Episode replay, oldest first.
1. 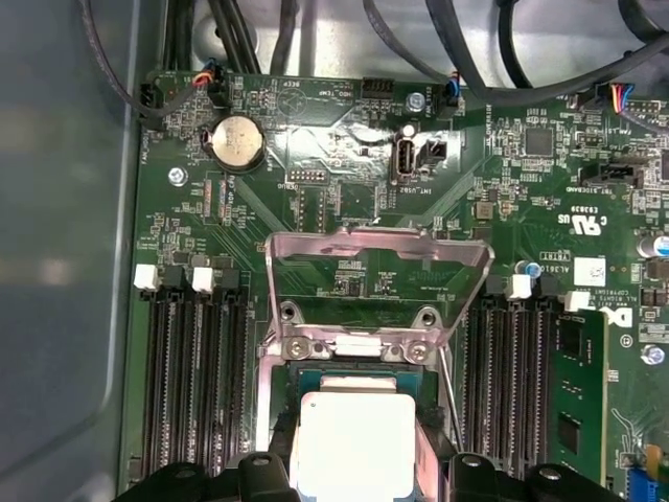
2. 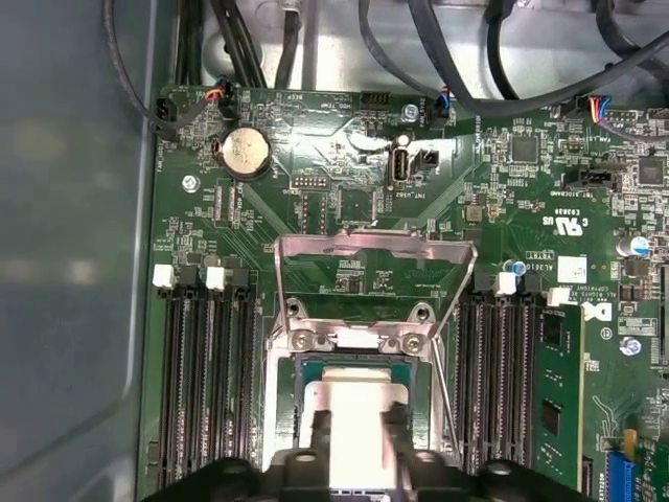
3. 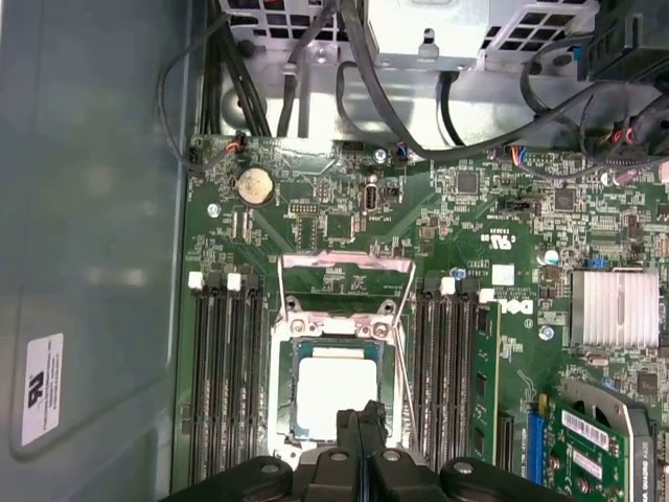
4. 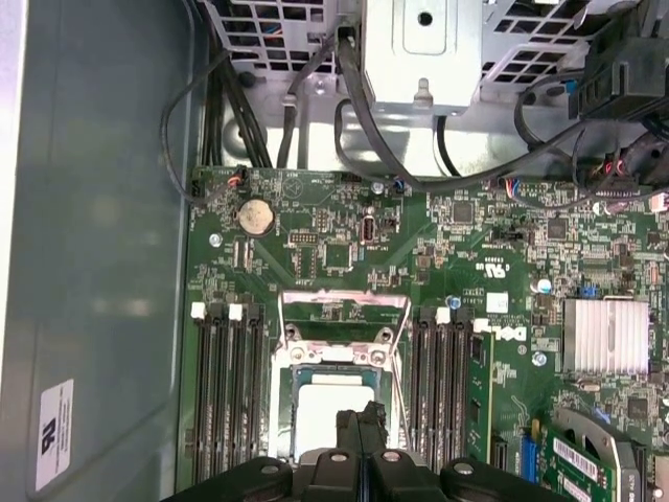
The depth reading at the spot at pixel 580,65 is 9.1 in.
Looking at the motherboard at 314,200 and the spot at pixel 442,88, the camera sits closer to the spot at pixel 442,88.
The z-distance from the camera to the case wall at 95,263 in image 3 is 6.0 in.
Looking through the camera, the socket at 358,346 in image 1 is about 6.2 in away.
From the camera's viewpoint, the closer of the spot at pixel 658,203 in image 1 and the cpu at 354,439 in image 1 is the cpu at 354,439 in image 1.
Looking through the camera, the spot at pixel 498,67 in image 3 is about 10.3 in away.
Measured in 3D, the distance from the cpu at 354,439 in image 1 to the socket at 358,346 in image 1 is 1.3 in.
